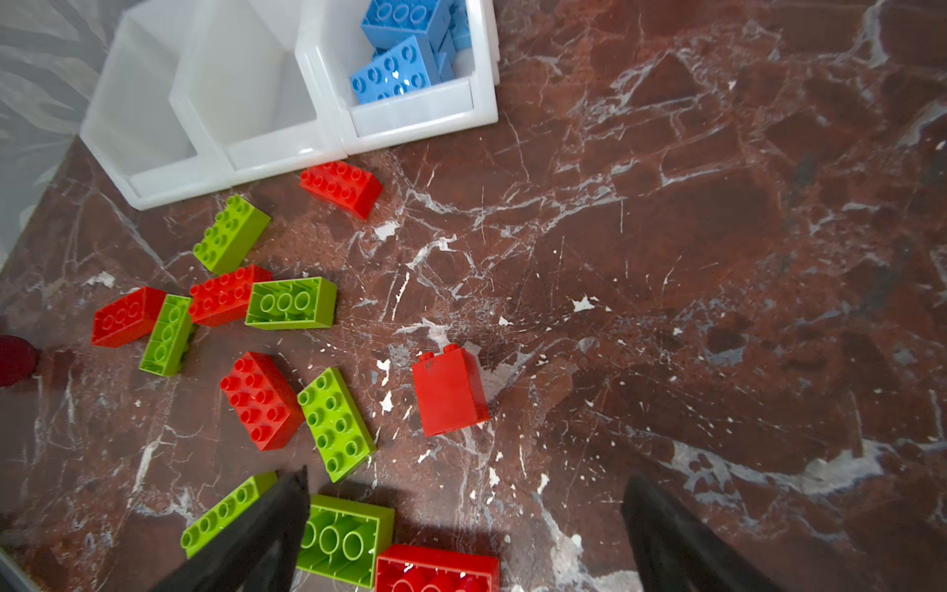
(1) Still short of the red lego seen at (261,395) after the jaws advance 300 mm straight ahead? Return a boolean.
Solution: False
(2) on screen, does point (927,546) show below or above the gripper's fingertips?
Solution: Below
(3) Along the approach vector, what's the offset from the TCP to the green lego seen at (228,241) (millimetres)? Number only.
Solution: 219
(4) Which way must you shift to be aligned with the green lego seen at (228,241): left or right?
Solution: left
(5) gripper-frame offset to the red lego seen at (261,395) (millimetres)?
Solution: left 137, then down 75, then forward 120
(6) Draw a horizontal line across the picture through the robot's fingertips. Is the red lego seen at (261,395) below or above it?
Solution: Above
